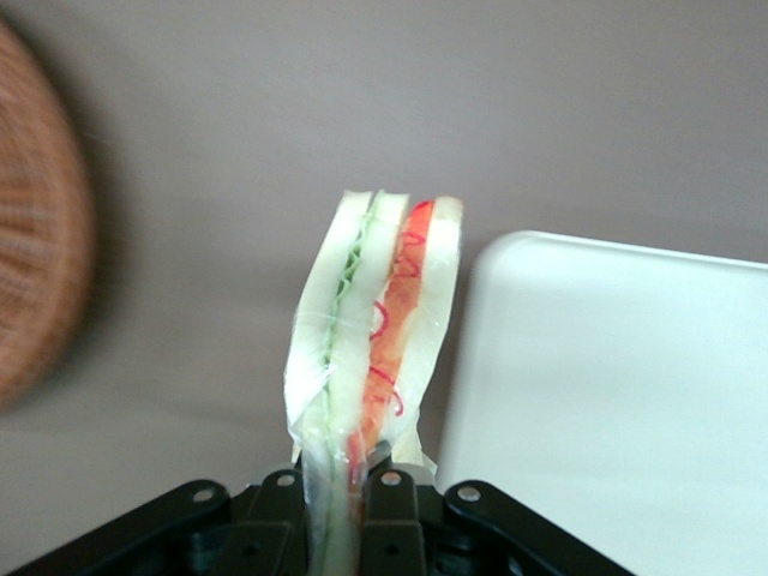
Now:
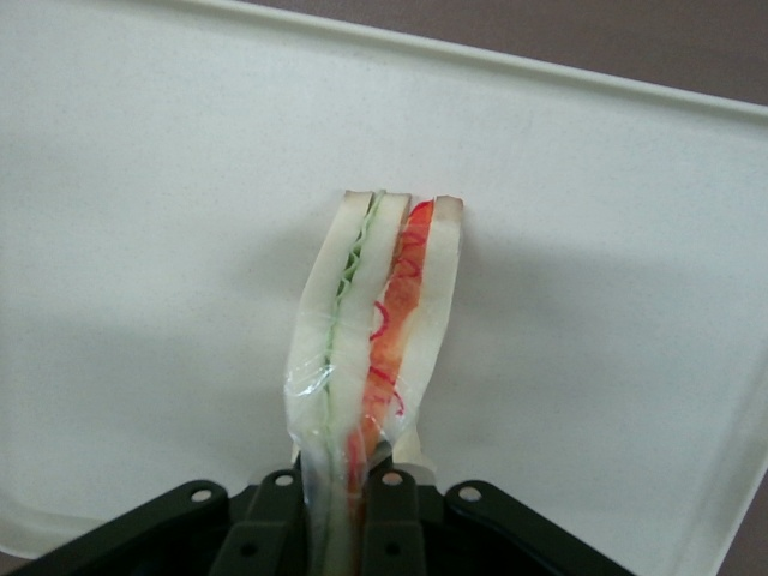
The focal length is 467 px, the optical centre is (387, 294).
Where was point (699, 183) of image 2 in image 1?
out of view
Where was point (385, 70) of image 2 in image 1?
[739, 274]
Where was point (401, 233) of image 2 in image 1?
moved
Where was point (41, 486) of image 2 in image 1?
hidden
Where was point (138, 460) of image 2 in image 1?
hidden
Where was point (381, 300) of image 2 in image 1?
moved
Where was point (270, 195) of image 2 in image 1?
[658, 346]
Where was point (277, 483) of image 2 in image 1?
on the gripper
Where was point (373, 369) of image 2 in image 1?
moved
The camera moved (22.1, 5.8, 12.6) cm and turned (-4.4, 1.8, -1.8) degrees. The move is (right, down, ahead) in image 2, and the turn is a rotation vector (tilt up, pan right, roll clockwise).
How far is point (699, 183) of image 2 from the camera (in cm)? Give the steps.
Match in image 1: out of view, so can't triangulate
Estimated depth: about 19.0 cm
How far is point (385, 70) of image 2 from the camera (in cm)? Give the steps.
Match in image 1: (739, 274)
Lens distortion: small
Without the rotation = (739, 274) rotated by (4.4, -1.8, 1.8) degrees = (719, 249)
Disparity in x = 719 - 385 = 334 px
Pixels from centre = 719 - 387 = 332 px
Depth = (focal length * move right - pixels from centre * move ahead) / disparity = (467 * 22.1 - 332 * 12.6) / 334 = (10320.7 - 4183.2) / 334 = 6137.5 / 334 = 18.4 cm
